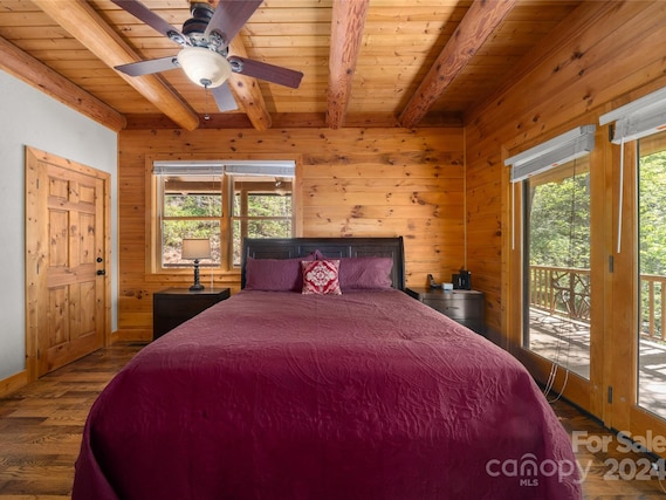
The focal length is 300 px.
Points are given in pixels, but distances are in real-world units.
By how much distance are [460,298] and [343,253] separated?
4.23 ft

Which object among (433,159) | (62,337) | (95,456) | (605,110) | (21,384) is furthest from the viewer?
(433,159)

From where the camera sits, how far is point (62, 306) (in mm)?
2866

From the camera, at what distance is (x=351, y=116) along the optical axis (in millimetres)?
3624

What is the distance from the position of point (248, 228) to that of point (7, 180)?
2138mm

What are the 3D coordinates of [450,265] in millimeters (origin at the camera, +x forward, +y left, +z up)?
(3736, -1397, -181)

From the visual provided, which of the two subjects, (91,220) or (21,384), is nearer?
(21,384)

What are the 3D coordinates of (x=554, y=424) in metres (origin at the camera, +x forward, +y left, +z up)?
(1.22, -0.85, -0.67)

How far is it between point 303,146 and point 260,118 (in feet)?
1.95

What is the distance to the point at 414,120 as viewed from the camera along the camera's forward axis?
3.48 meters

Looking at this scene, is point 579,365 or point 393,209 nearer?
point 579,365

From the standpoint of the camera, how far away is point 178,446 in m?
1.12

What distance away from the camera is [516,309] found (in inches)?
112

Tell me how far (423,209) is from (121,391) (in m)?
3.36

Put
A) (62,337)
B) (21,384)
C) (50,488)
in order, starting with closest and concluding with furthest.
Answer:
1. (50,488)
2. (21,384)
3. (62,337)

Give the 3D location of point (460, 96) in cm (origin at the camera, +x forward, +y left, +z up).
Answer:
(334, -136, 165)

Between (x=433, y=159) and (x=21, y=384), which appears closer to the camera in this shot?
(x=21, y=384)

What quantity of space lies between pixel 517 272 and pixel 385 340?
2.01 m

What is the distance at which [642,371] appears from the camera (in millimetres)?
1801

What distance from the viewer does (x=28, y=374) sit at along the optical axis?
2.46 m

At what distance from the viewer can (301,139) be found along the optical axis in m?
3.64

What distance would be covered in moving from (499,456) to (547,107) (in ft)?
8.13

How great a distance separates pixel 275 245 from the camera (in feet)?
11.3
